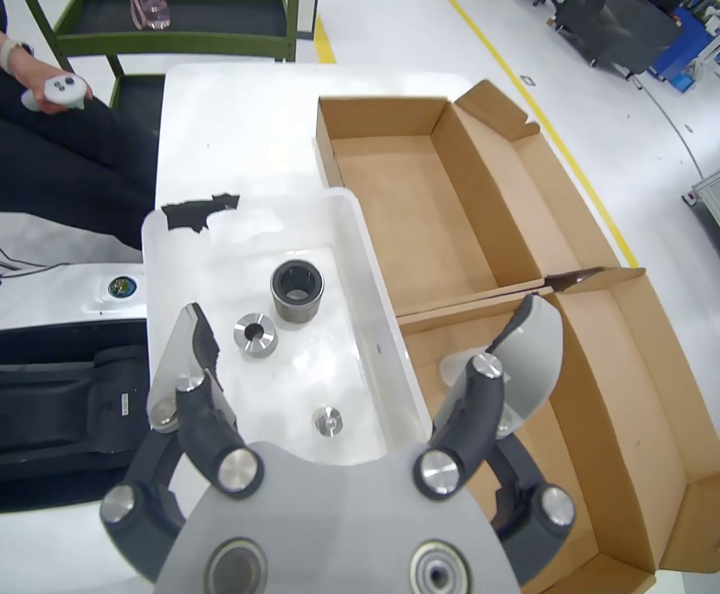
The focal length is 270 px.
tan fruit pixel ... Not visible.
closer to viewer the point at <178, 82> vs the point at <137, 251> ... The point at <178, 82>.
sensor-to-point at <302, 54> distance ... 57.5 inches.
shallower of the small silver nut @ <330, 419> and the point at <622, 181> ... The small silver nut @ <330, 419>.
